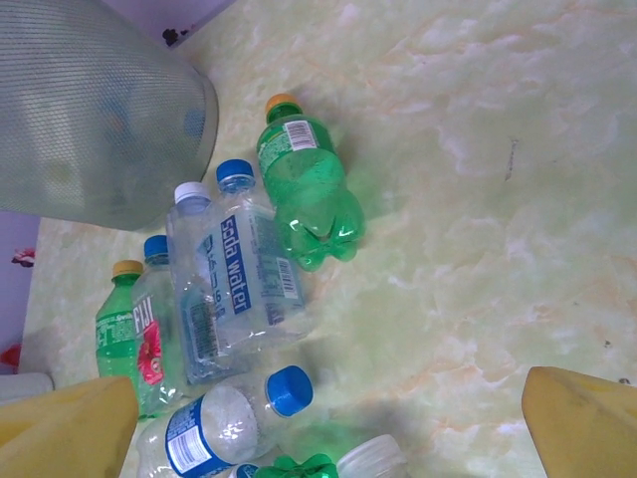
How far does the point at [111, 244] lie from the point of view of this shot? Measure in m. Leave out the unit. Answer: 0.509
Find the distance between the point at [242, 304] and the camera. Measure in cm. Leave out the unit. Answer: 27.0
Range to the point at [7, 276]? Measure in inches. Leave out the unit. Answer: 26.7
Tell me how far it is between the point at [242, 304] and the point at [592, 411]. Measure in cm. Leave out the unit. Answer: 22.6
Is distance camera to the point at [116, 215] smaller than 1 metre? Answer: Yep
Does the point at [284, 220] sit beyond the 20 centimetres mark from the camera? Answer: Yep
